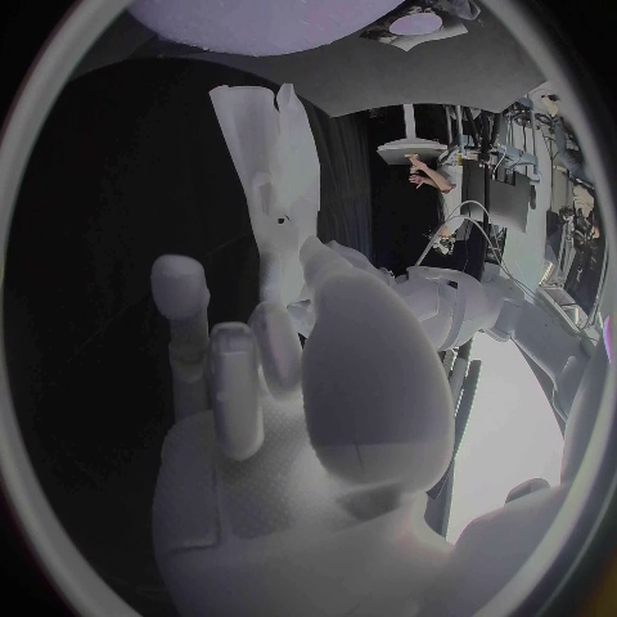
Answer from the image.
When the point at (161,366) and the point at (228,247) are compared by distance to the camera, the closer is the point at (161,366).
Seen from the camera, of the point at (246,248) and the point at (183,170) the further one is the point at (246,248).
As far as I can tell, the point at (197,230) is 472 mm from the camera.
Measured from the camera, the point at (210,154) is 446 mm away.
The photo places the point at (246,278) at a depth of 683 mm.
